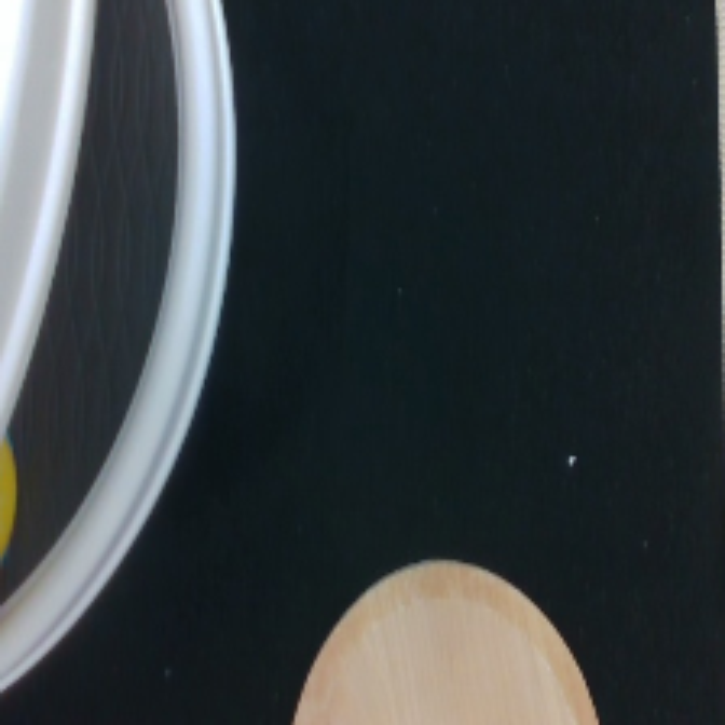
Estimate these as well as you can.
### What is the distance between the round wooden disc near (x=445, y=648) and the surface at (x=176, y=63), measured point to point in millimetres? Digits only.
181

